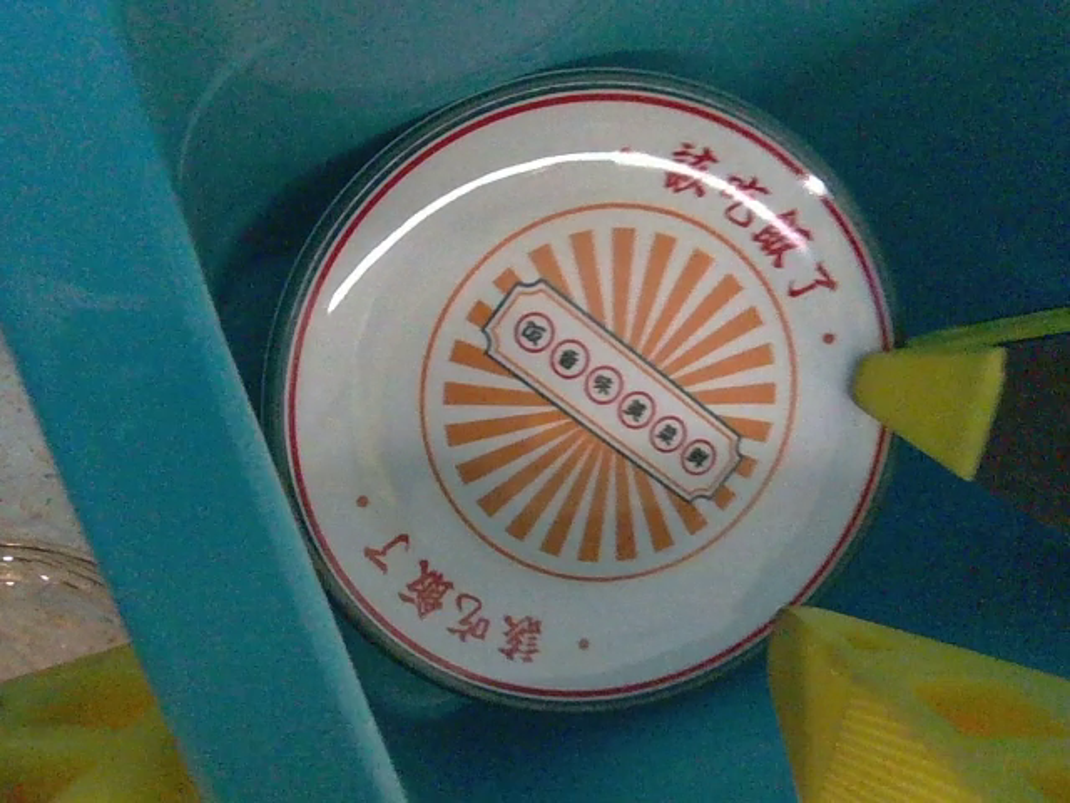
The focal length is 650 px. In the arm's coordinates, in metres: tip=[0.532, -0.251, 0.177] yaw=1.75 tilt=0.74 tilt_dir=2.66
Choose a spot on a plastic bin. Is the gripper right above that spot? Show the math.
Plastic bin: pixel (117, 121)
Where the gripper would land: (376, 555)
Gap right in the image ≈ -0.052 m
Gap up in the image ≈ 0.051 m
Image right, in the arm's axes = (cos(yaw), sin(yaw)) = (cos(1.75), sin(1.75)) = (-0.178, 0.984)
Image up, in the arm's axes = (-sin(yaw), cos(yaw)) = (-0.984, -0.178)
Move = gap right × image right + gap up × image up = -0.052 × (-0.178, 0.984) + 0.051 × (-0.984, -0.178) = (-0.041, -0.060) m
Goal = tip + move = (0.532, -0.251) + (-0.041, -0.060) = (0.491, -0.311) m
Length of the move = √((-0.041)² + (-0.060)²) = 0.073 m
Lined up (within 0.02 m)? 0.073 ≥ 0.02, so no
